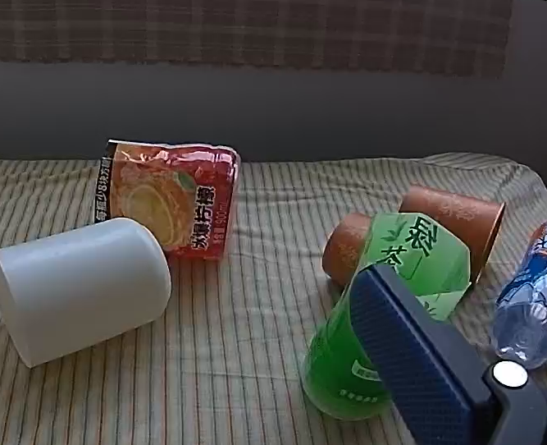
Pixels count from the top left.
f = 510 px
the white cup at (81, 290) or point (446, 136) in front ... white cup at (81, 290)
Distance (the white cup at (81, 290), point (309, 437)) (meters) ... 0.159
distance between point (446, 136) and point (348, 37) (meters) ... 0.227
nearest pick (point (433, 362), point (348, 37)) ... point (433, 362)
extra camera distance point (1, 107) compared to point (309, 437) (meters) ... 0.215
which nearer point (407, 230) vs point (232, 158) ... point (407, 230)
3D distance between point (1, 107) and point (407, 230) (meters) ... 0.462
